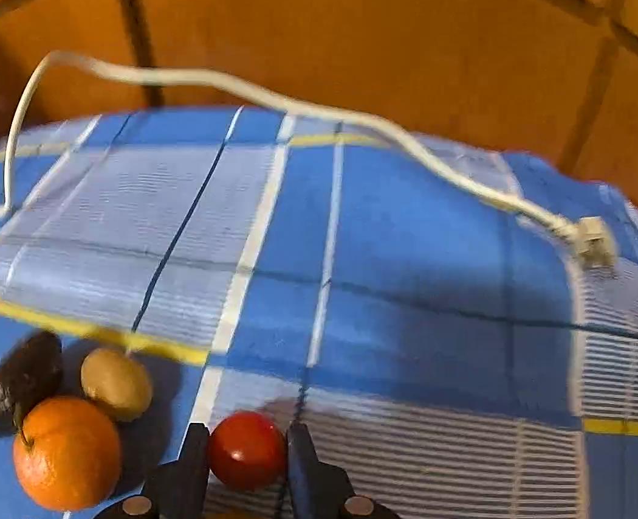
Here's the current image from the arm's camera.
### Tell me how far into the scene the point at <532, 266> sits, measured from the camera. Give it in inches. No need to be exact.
Roughly 7 inches from the viewpoint.

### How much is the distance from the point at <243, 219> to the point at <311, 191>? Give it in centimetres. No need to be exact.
About 4 centimetres apart.

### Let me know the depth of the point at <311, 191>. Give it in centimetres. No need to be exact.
Somewhere near 21 centimetres.

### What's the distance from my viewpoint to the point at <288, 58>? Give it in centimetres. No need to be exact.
27 centimetres.

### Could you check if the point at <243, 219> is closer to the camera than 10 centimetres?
Nope.

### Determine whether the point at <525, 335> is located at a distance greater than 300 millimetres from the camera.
Nope.

